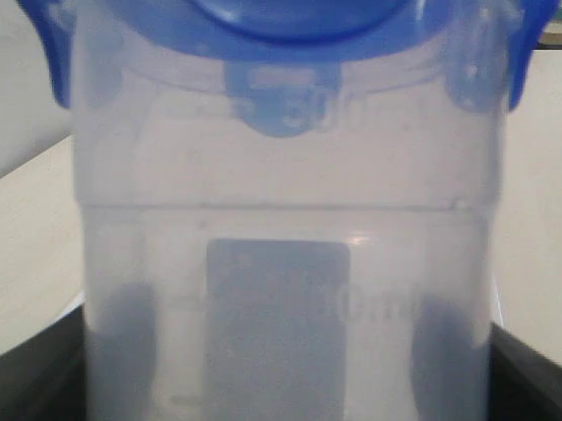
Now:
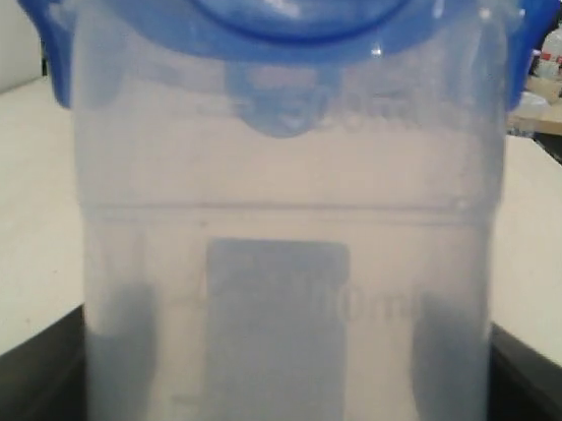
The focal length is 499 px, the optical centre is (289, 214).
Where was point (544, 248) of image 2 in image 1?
out of view
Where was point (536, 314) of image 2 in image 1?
out of view
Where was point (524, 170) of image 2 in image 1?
out of view
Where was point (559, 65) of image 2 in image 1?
out of view
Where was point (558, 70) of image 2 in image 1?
out of view
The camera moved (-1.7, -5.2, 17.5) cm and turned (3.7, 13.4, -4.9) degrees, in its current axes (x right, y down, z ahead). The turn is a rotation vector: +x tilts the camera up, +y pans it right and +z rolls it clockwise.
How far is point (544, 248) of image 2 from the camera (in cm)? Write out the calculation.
Match in image 1: out of view, so can't triangulate
Depth by eye ≈ 39.9 cm
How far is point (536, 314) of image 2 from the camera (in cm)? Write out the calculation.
Match in image 1: out of view, so can't triangulate
Depth by eye ≈ 31.5 cm
